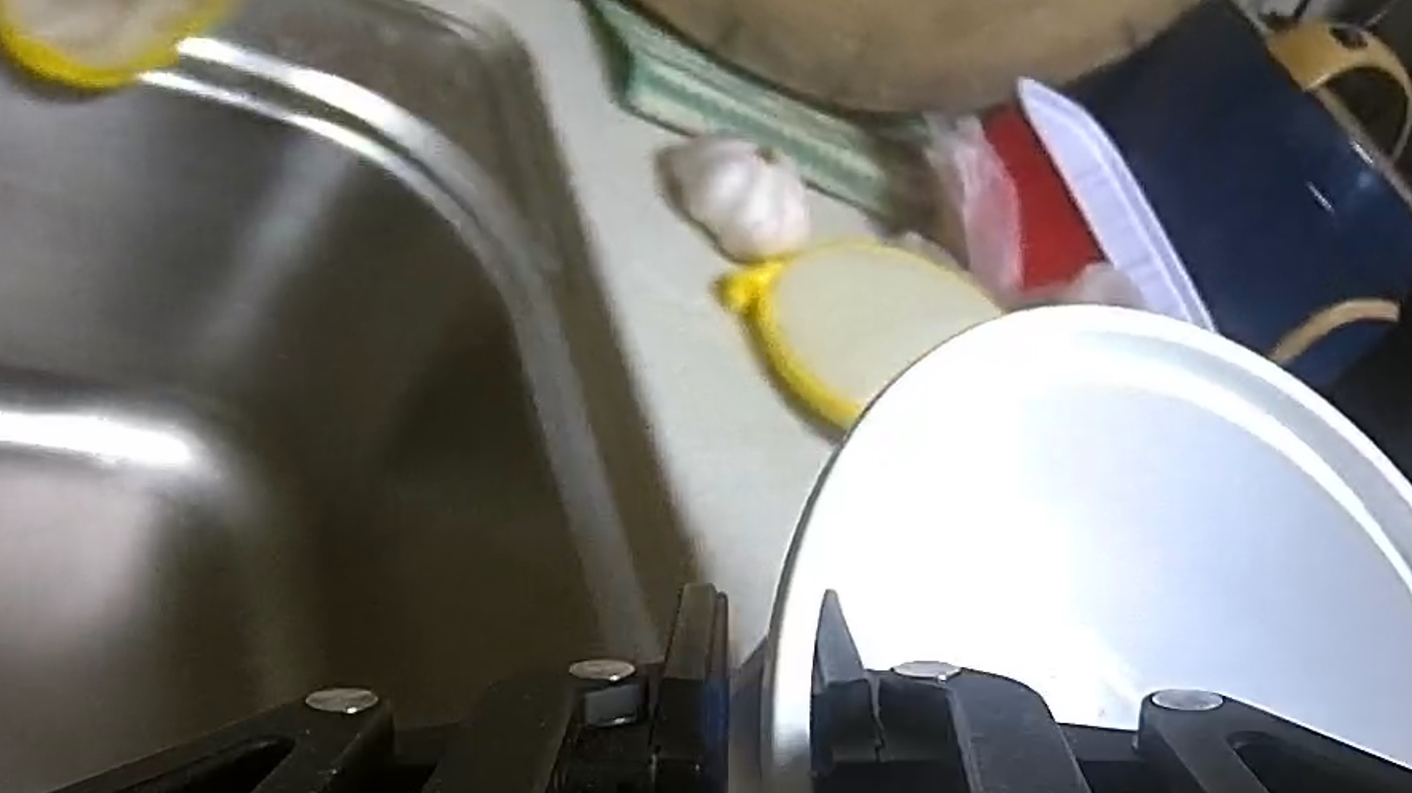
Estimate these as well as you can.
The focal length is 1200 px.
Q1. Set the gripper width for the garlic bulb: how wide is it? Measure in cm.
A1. About 4.0 centimeters.

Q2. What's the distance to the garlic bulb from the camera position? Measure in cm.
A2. It's roughly 42.1 centimeters from the lens.

